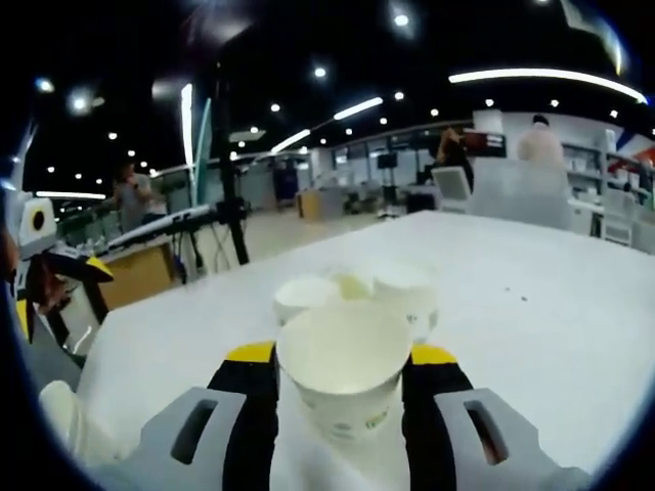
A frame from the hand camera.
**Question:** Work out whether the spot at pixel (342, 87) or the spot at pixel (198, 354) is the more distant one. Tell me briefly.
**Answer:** The spot at pixel (342, 87) is further.

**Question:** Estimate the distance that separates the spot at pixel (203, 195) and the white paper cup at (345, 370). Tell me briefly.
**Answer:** It's about 46.3 centimeters.

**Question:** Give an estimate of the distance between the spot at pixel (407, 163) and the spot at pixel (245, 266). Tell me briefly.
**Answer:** The distance is about 542.4 centimeters.

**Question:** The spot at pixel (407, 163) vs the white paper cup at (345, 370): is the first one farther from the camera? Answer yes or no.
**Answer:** yes

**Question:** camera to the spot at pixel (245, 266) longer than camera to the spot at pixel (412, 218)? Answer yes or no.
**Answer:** no

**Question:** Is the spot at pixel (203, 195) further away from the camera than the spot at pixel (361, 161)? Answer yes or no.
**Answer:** no

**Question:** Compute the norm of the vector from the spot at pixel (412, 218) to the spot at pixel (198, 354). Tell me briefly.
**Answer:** Roughly 80.2 centimeters in a straight line.

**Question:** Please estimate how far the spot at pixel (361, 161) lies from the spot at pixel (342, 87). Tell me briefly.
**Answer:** They're about 215.6 centimeters apart.

